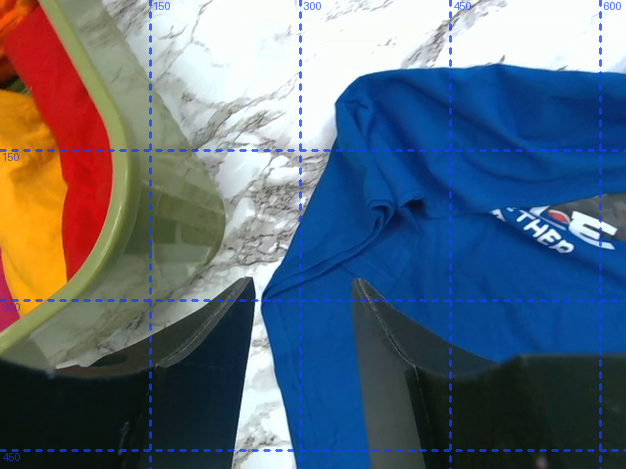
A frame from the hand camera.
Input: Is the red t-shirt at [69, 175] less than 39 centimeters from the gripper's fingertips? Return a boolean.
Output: true
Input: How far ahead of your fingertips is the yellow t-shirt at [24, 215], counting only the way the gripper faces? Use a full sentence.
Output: The axial distance from the jaws to the yellow t-shirt at [24, 215] is 11.8 centimeters.
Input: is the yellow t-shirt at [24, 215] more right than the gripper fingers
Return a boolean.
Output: false
